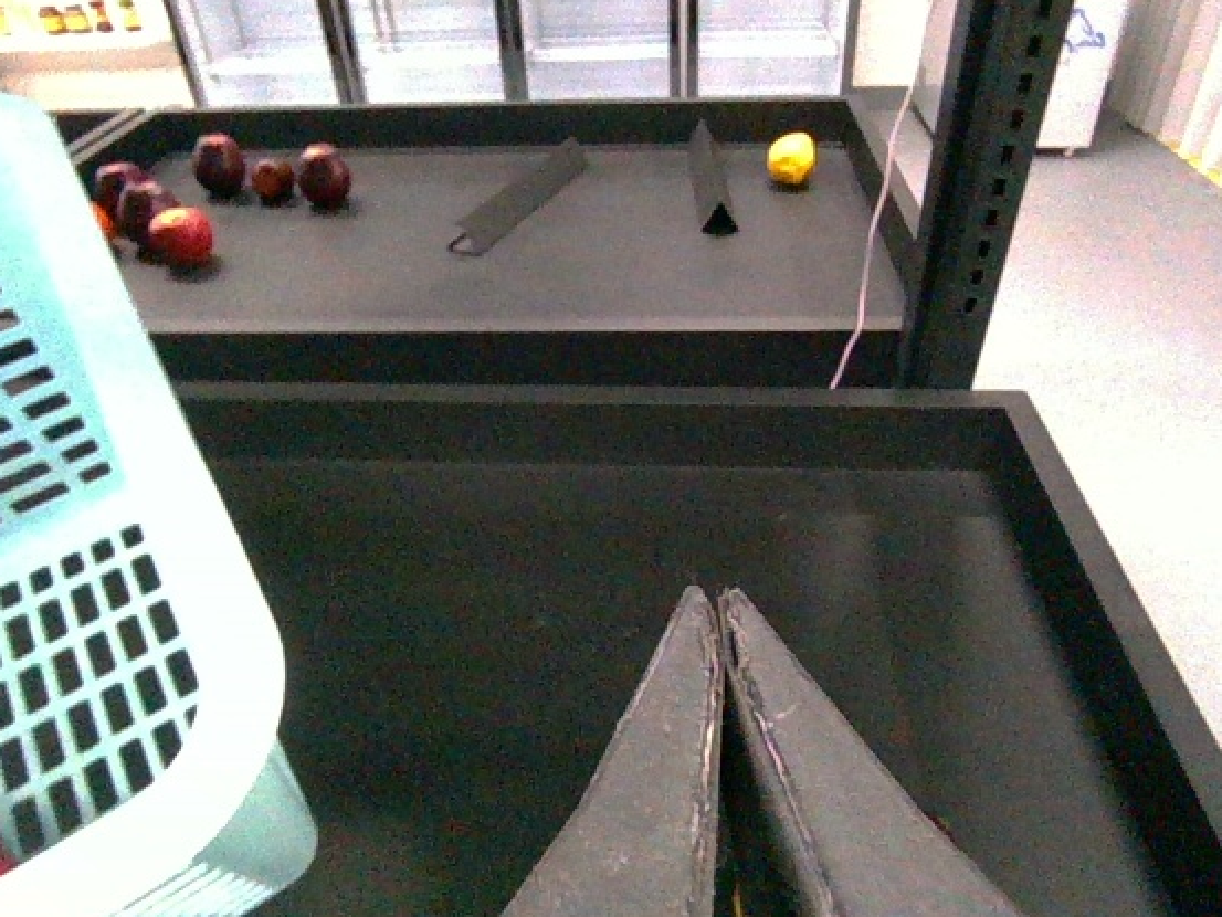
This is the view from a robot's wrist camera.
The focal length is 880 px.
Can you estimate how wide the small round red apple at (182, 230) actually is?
3.0 inches
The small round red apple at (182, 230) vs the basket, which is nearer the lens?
the basket
